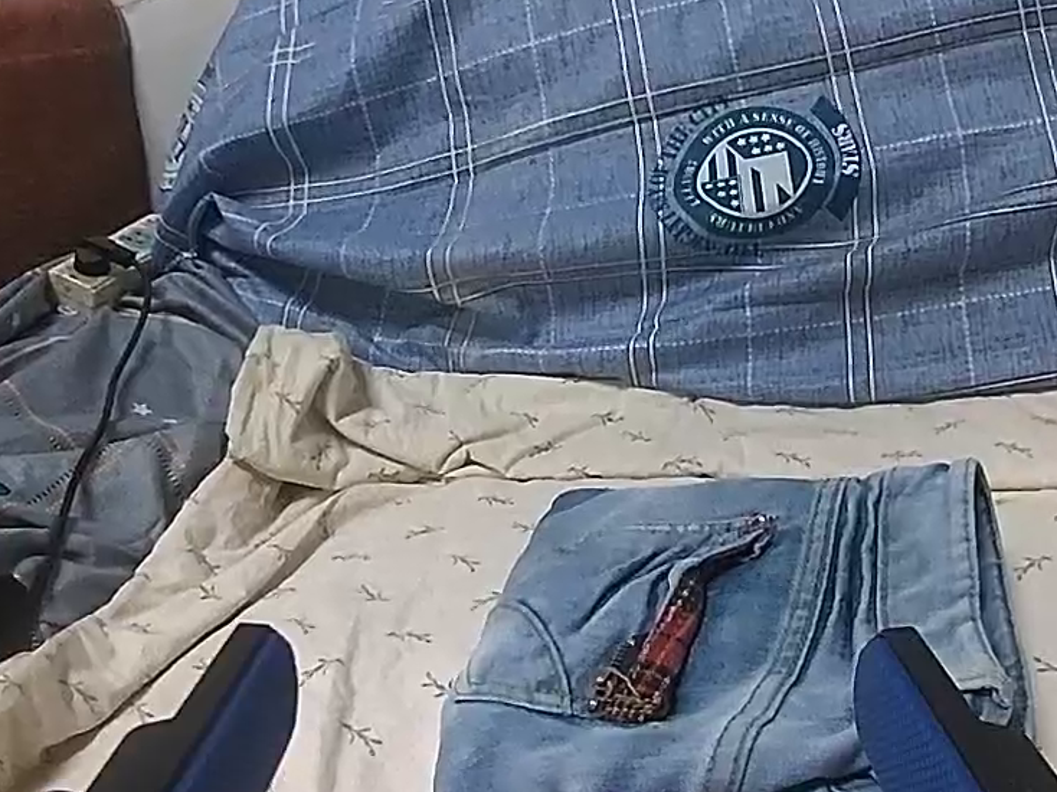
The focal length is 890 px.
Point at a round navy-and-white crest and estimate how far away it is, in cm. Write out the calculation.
Position in the image: (739, 176)
Opposite edges: (657, 181), (860, 169)
Size in the image = √((860 - 657)² + (181 - 169)²) = 203 px
True size ≈ 14.9 cm
Distance from the camera = focal length · true size / size in the image = 890 · 14.9 / 203 = 65.3 cm
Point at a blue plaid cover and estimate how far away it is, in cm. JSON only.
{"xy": [835, 130], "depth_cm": 60.9}
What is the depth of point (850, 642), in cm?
31.4
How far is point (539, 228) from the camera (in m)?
0.654
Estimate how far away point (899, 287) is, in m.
0.583
